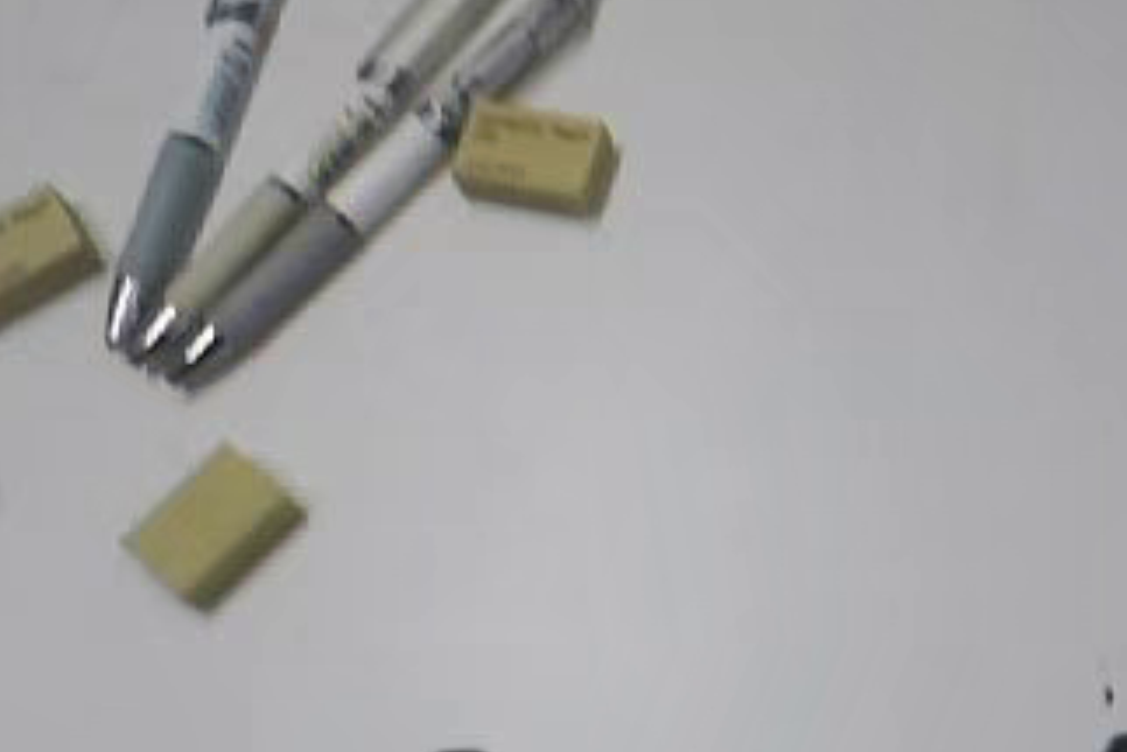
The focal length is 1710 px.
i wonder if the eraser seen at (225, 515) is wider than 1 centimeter Yes.
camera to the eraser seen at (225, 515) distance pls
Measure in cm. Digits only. 36.1
